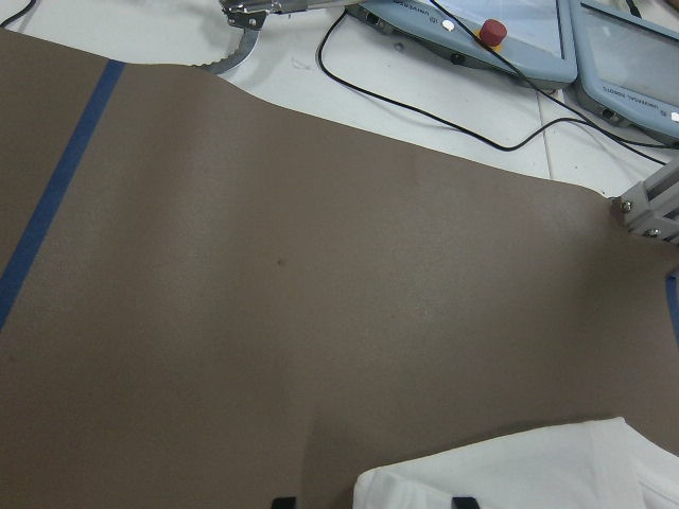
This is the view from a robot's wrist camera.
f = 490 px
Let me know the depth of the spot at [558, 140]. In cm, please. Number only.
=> 57.3
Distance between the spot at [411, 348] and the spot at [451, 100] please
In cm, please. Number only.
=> 37.2
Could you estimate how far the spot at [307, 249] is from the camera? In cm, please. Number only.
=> 28.2
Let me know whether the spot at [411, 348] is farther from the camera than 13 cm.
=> Yes.
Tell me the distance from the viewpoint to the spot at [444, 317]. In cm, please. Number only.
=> 28.6
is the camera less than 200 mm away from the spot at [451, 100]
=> No.
